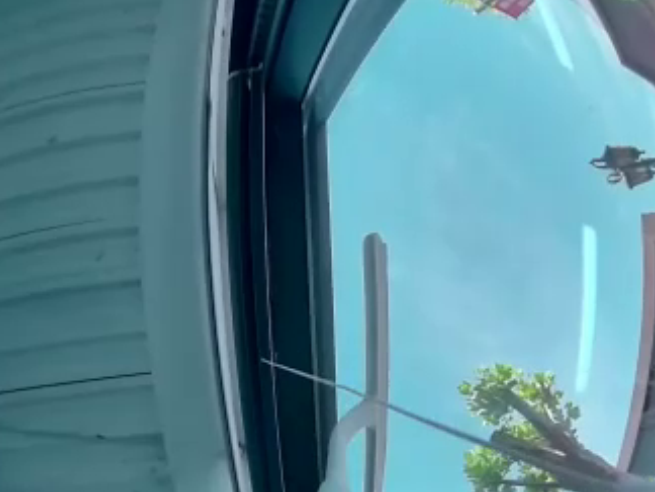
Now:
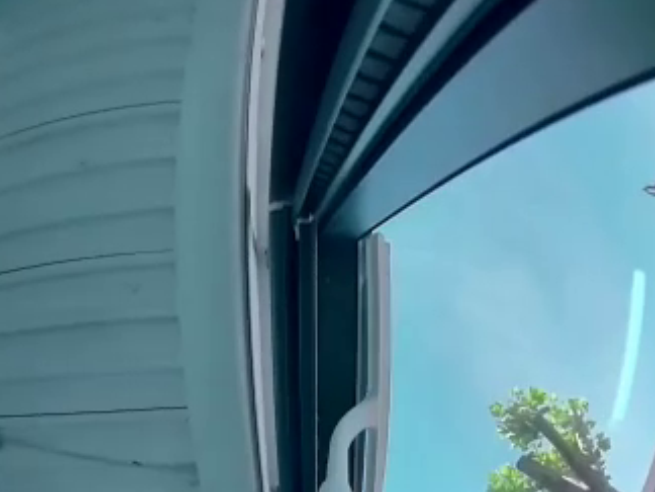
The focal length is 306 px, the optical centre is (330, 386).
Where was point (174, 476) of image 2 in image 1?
[140, 450]
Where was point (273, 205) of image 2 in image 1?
[233, 76]
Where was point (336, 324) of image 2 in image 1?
[284, 158]
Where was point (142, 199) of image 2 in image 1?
[108, 171]
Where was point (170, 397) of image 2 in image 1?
[134, 364]
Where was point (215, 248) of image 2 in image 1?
[178, 203]
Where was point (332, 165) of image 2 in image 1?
[274, 3]
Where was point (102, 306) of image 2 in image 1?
[66, 275]
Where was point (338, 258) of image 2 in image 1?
[285, 112]
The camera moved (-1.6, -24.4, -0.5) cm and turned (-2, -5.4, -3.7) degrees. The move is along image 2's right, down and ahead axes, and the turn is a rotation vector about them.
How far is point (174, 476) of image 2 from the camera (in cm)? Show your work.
Same point in image 1: (140, 450)
Lens distortion: too large to triangulate
Estimated depth ≈ 139.5 cm
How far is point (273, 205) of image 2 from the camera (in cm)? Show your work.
Same point in image 1: (233, 76)
Lens distortion: too large to triangulate
Estimated depth ≈ 30.0 cm
